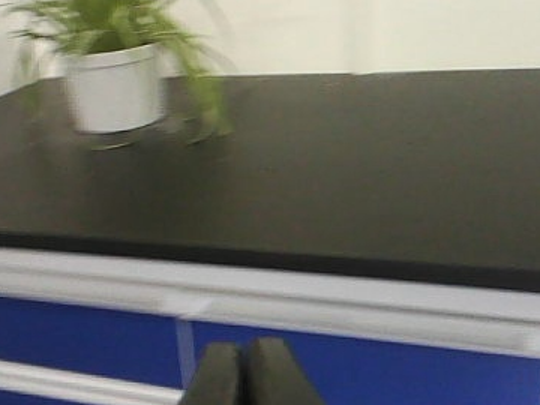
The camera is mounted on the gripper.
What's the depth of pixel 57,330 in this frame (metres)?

Roughly 0.898 m from the viewpoint.

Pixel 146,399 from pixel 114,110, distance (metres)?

Estimated: 0.468 m.

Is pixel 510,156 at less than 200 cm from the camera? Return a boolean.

True

